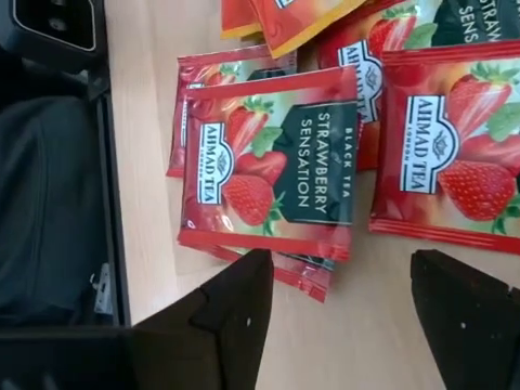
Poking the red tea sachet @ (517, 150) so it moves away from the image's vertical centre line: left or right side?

left

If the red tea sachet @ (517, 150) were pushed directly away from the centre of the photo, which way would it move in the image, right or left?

right

